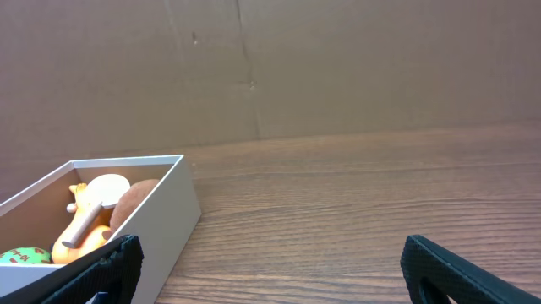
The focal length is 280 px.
Looking at the image, how far left or right of the fingertips is the brown plush toy at pixel <133, 197>? Round it. Tell me briefly.
16 cm to the left.
Is the orange toy at pixel <68, 252> on the gripper's right or left side? Tell me briefly.
The orange toy at pixel <68, 252>? left.
distance from camera to the orange toy at pixel <68, 252>? Round it. Tell me briefly.
About 31 cm.
Compute the up-down displacement of the orange toy at pixel <68, 252> from the gripper's pointing axis in the end effector's frame. Round it. Answer in a sentence.
Shift 16 cm down to line up.
Project the fingertip-to-brown plush toy at pixel <133, 197> vector onto the approach axis: how long is it? Round it. Tell me briefly.
Approx. 19 cm.
